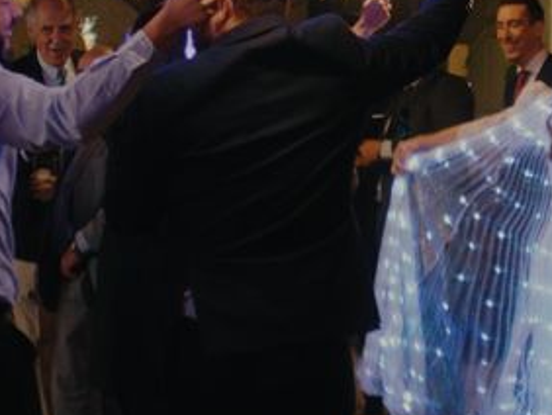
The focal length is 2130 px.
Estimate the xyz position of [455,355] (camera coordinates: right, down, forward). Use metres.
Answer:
(0.68, 0.56, 8.00)

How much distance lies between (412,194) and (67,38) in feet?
6.50

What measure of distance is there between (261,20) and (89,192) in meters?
2.52

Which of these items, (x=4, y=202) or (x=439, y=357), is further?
(x=439, y=357)

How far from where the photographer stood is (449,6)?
5.30 meters

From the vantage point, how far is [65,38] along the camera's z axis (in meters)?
9.66

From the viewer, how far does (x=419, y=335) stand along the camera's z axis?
8270 mm

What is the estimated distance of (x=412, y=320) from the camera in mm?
8334

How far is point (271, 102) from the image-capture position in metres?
4.95

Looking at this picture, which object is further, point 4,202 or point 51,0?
point 51,0

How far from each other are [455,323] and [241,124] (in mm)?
3292

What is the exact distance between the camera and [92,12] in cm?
1631

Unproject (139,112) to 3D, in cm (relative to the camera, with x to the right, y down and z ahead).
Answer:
(-32, -22, 501)

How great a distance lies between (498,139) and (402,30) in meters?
2.81

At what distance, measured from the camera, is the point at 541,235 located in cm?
762

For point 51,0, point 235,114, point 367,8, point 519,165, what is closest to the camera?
point 235,114

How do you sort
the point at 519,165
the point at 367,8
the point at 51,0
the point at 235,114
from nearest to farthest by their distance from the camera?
the point at 235,114 → the point at 367,8 → the point at 519,165 → the point at 51,0

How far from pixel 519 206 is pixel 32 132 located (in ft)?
10.3

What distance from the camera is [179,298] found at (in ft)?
16.9

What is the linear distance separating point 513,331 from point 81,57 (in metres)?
3.55

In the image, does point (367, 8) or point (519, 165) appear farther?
point (519, 165)

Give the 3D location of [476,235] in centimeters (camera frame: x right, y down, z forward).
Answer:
(77, 11, 809)

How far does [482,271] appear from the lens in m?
8.00
